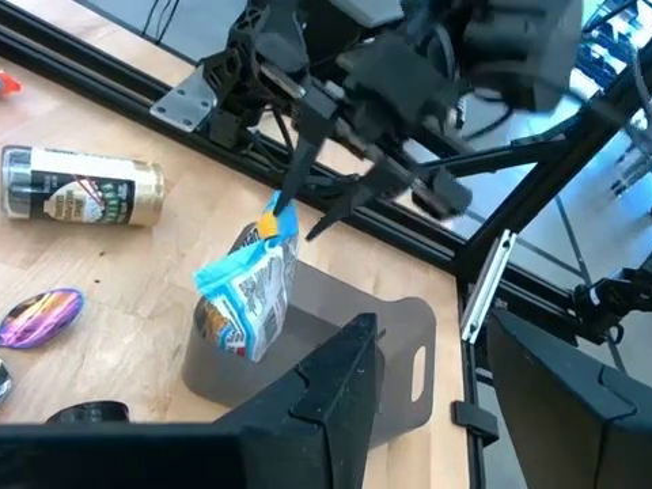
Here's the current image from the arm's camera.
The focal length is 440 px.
Prompt: The arm must reach the barcoded jar, starting from the packet @ [245, 283]; which direction across the image is that, left or right?
Response: left

Prompt: If the picture were mirrored vertically, on which side of the packet @ [245, 283] would the barcoded jar show up, left or right?
Response: left

